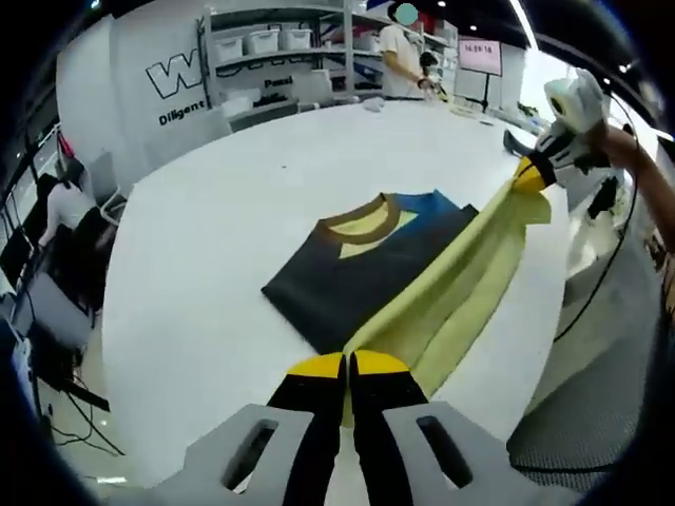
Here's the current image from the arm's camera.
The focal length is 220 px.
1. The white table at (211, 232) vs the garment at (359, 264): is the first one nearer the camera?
No.
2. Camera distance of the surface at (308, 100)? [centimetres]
Relative to the camera, the surface at (308, 100) sits at a depth of 182.5 centimetres.
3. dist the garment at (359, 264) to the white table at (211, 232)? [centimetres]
The distance of the garment at (359, 264) from the white table at (211, 232) is about 25.1 centimetres.
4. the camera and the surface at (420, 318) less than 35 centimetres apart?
Yes.
